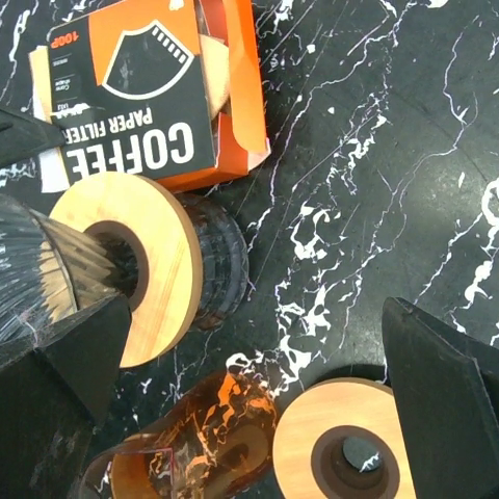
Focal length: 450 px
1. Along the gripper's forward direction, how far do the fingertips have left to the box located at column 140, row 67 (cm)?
22.7 cm.
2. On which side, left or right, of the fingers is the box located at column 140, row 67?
Left.
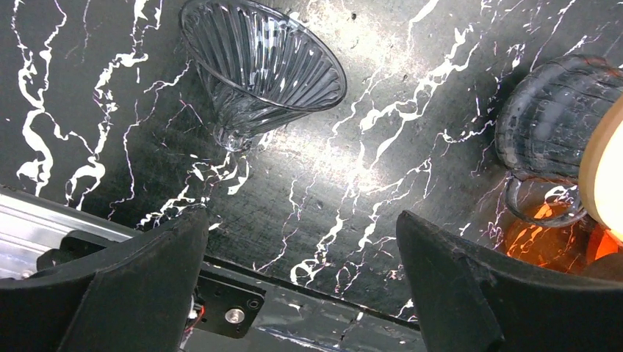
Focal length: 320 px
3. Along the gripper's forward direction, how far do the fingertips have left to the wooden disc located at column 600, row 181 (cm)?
3.8 cm.
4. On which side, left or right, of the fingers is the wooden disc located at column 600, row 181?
Right.
